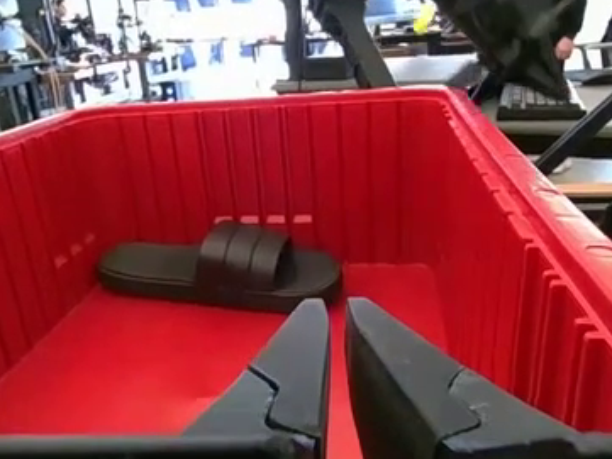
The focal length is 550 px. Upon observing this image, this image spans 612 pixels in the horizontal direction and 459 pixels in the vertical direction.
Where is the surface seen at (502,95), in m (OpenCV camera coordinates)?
(0.436, -0.298, 1.232)

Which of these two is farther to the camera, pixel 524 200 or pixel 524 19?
pixel 524 19

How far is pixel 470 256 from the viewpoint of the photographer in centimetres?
35.7

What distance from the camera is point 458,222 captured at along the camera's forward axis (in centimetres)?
41.1

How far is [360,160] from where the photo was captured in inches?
24.53

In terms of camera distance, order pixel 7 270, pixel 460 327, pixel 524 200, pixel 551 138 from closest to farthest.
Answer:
pixel 524 200 → pixel 460 327 → pixel 7 270 → pixel 551 138

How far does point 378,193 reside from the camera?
63.3 cm

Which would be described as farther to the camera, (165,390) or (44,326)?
(44,326)

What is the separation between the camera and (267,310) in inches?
22.32

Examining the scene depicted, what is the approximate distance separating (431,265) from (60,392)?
39.8cm

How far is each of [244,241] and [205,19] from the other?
232.50 inches

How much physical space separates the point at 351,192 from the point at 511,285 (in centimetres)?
40.5

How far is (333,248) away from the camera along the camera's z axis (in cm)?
66.4

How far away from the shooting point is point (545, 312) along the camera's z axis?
7.58 inches

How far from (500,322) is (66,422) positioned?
1.151ft

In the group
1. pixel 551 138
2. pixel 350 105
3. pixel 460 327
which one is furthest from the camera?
pixel 551 138

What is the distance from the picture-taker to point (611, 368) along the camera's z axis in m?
0.14

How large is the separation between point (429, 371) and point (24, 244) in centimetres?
53.2

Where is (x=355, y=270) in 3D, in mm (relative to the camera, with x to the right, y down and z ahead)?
(57, 48, 650)

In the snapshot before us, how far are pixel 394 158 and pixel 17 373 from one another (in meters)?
0.44

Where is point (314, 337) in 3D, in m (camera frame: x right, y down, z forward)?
(0.001, 0.017, 0.086)

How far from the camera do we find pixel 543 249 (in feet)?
0.68
